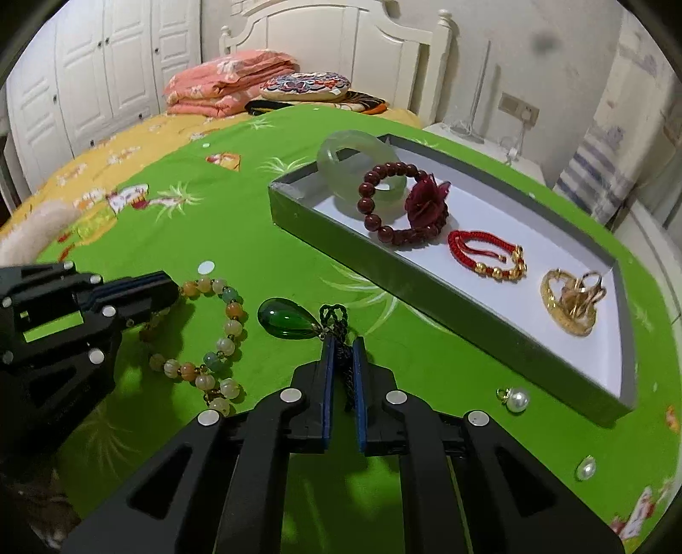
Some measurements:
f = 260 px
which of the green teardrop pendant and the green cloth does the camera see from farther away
The green teardrop pendant.
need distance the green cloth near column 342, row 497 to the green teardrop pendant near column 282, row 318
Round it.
4 in.
